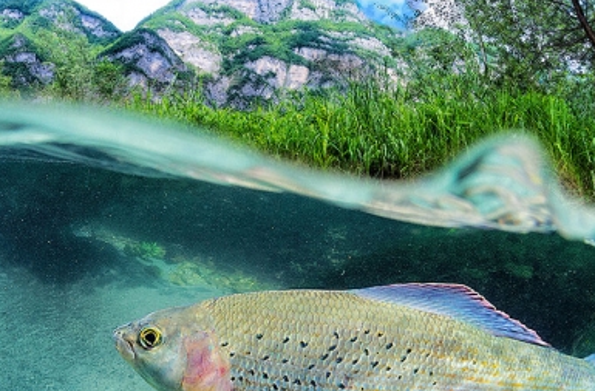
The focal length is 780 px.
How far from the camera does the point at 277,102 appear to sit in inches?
331

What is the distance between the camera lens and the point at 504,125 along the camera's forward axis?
6853 mm

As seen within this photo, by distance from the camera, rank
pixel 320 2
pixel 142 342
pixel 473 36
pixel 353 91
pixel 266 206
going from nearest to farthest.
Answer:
pixel 142 342 < pixel 266 206 < pixel 353 91 < pixel 473 36 < pixel 320 2

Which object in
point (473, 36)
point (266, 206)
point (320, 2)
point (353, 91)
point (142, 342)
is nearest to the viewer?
point (142, 342)

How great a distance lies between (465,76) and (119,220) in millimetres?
5919

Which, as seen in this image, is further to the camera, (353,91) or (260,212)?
(353,91)

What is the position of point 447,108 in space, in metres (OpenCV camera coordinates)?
(1.30, -0.76, 7.09)

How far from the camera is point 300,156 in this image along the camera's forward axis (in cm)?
636

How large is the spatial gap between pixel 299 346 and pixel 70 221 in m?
4.81

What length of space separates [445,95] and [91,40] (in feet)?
33.5

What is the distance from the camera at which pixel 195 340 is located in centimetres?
223

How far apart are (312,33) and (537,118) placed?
9.06m

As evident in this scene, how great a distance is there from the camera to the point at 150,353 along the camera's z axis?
2168mm

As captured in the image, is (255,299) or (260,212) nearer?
(255,299)

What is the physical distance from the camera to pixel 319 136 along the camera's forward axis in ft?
21.2

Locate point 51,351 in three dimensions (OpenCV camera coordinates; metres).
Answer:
(-1.84, 1.17, 5.70)

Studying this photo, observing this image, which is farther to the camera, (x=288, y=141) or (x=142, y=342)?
(x=288, y=141)

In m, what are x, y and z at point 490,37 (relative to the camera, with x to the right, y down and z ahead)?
(2.86, -2.36, 12.11)

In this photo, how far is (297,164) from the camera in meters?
6.18

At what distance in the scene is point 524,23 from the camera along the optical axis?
39.3ft

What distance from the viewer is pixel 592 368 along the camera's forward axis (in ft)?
8.88

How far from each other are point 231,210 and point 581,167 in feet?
8.95

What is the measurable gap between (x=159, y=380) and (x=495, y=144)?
3.82 metres
